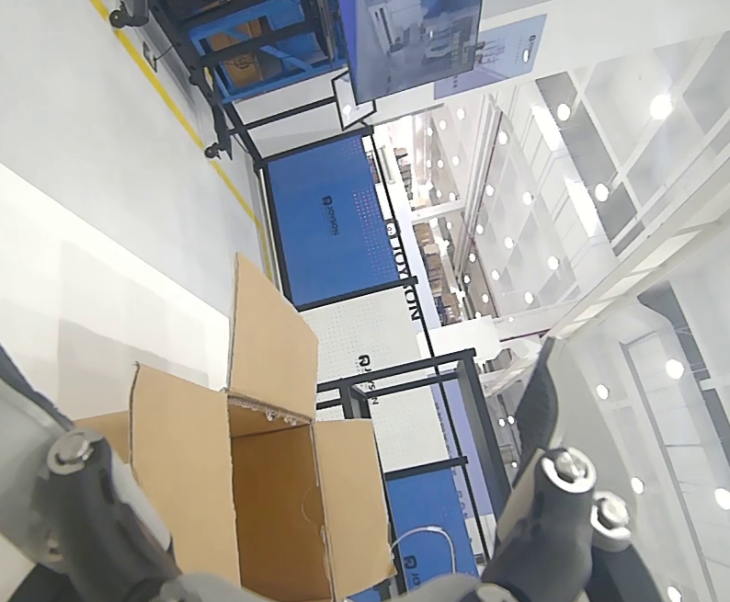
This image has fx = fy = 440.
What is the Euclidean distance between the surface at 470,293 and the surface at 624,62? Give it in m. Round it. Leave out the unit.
2.93
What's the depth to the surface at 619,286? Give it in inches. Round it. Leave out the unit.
202
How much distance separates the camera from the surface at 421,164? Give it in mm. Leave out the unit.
5692
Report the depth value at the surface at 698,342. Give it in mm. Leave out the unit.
4828
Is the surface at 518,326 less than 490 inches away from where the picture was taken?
Yes.
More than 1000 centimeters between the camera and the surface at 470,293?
No.
